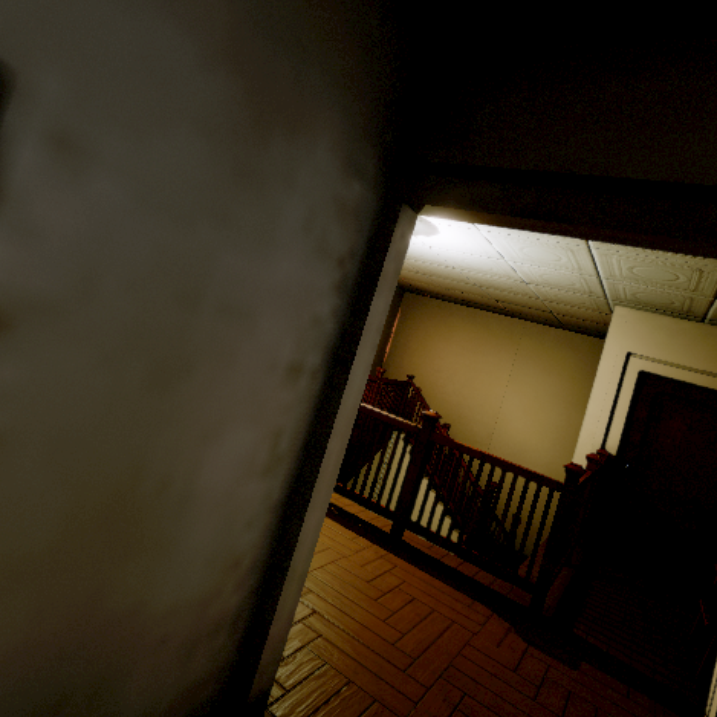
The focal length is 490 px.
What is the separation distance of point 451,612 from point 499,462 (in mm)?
1102

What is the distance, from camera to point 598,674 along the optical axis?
3066 millimetres

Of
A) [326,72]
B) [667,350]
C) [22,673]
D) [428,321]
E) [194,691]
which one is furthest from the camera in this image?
[428,321]

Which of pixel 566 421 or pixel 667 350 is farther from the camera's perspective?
pixel 566 421

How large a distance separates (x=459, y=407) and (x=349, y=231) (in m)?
8.89

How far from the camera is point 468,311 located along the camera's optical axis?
10446mm

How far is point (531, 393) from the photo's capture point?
31.5 ft

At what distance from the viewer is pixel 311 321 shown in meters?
1.81

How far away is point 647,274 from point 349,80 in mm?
3646

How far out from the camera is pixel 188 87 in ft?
3.83

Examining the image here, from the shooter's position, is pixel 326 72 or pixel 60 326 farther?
pixel 326 72

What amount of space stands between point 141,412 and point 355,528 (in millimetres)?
3168

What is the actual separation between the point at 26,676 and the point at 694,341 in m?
6.16

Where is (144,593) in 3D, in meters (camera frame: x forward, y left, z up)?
(1.56, 0.62, -0.68)

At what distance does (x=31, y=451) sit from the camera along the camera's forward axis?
116 centimetres

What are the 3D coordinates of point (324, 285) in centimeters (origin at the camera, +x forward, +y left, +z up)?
(181, 12, 28)

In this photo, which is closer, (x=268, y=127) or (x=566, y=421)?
(x=268, y=127)

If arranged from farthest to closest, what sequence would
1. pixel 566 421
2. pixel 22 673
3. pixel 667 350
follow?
pixel 566 421 > pixel 667 350 > pixel 22 673

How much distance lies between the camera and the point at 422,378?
10.8m

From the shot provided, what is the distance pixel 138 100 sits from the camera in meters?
1.09

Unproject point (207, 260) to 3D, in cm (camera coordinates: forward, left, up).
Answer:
(137, 42, 28)

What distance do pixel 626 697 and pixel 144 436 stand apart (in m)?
3.13

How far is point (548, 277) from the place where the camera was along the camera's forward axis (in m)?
5.44
